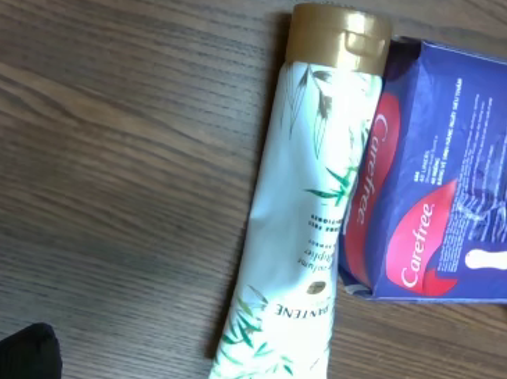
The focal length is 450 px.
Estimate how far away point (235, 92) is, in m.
0.233
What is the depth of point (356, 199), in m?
0.216
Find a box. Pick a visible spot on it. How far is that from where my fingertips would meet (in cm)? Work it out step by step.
Where the fingertips would meet: at (285, 351), depth ≈ 9.5 cm
Box: at (464, 215), depth ≈ 21.3 cm
Forward = object depth − fingertip depth = 21.3 − 9.5 = 11.8 cm
Right of the fingertips ≈ 8.4 cm
Down from the fingertips ≈ -2.2 cm
Total distance = √(forward² + right² + down²) = √(11.8² + 8.4² + (-2.2)²) = 14.7 cm
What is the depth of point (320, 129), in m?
0.199
